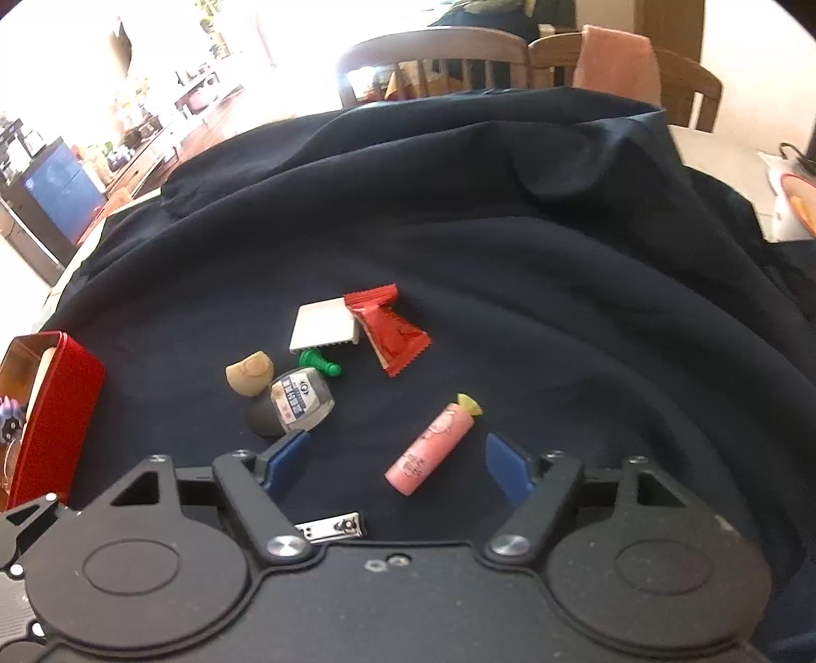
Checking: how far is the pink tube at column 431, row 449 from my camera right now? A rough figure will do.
18 cm
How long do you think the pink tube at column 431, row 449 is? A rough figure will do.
6 cm
